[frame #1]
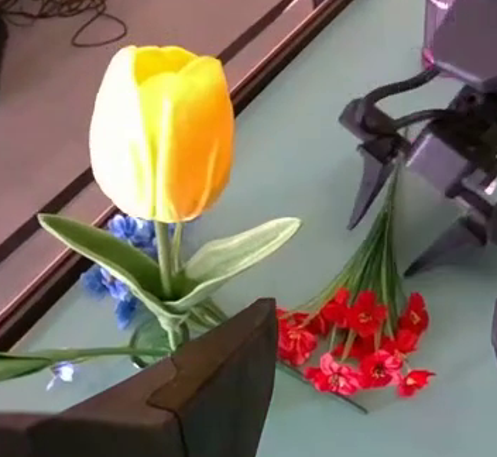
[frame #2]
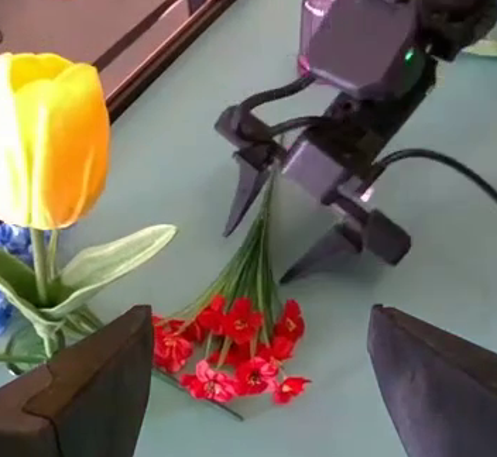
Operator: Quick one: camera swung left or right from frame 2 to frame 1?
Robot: left
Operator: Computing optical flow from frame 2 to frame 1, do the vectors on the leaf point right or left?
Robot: right
